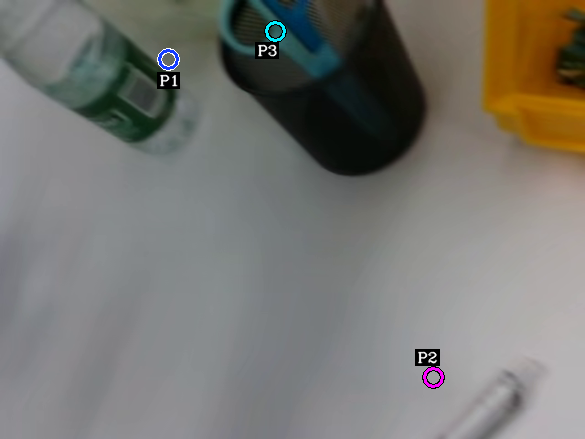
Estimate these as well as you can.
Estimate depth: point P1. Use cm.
45.0 centimeters.
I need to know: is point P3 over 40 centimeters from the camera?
nope
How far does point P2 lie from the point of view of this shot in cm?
Close to 28.2 centimeters.
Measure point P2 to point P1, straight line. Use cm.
My estimate is 32.0 centimeters.
